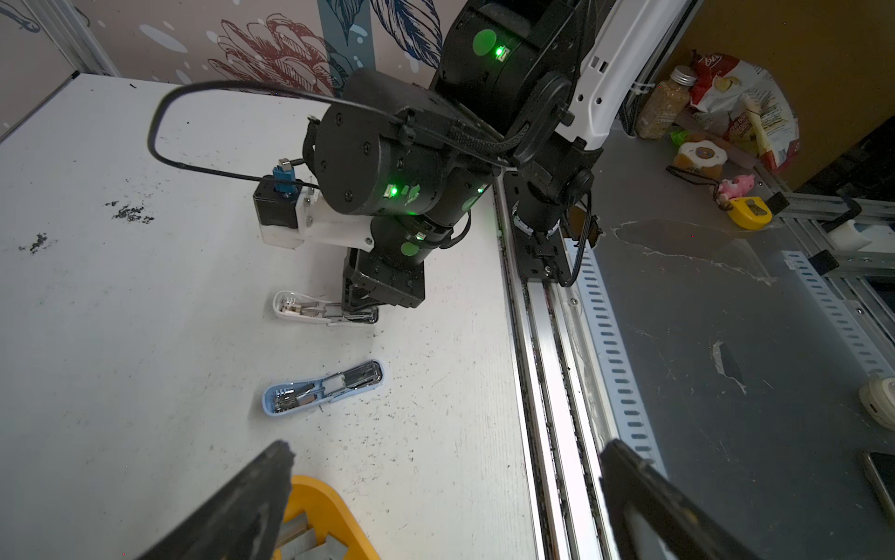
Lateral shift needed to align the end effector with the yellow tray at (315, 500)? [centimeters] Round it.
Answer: 10 to the left
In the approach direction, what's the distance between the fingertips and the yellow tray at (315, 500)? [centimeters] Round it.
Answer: 8
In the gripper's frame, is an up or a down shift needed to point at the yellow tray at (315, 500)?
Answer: down
